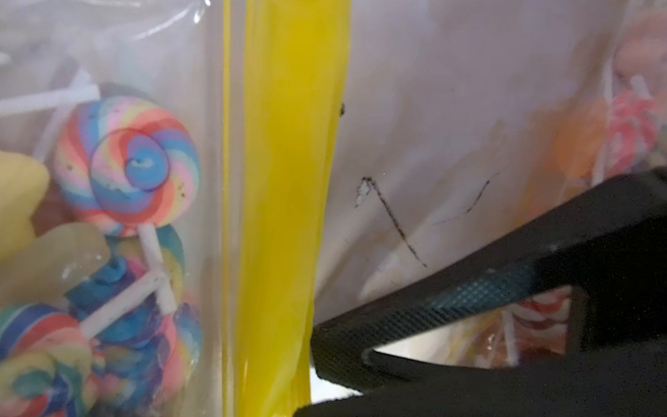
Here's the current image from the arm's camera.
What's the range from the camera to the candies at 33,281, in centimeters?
It's about 6.1 centimeters away.
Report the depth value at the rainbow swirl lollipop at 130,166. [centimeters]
Depth: 7.5 centimeters.
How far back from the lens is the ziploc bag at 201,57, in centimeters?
Roughly 8.8 centimeters.
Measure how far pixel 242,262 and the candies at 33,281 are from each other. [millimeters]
Approximately 47 millimeters.
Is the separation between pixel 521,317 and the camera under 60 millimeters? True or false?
false
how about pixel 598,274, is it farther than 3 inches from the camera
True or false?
true
